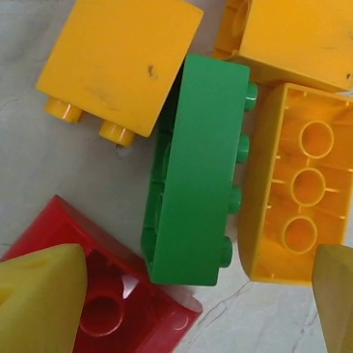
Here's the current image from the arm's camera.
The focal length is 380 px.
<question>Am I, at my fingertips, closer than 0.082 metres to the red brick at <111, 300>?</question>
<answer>Yes</answer>
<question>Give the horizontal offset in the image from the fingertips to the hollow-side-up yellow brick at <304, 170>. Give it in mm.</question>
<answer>Right by 34 millimetres</answer>
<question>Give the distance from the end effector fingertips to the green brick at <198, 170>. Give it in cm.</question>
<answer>2.5 centimetres</answer>
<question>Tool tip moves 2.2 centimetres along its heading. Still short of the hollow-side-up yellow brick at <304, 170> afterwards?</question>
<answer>Yes</answer>
